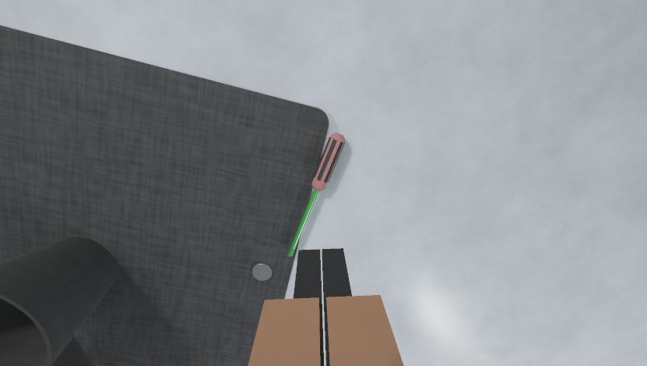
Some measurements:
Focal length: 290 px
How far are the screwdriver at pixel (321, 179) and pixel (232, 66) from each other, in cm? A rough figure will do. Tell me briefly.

About 12 centimetres.

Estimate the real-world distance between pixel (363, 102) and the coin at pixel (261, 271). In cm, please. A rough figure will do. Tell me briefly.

Around 19 centimetres.

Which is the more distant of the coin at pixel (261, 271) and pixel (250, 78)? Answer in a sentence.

The coin at pixel (261, 271) is further away.

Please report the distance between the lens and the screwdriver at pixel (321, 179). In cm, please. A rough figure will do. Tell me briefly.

Estimated at 24 centimetres.

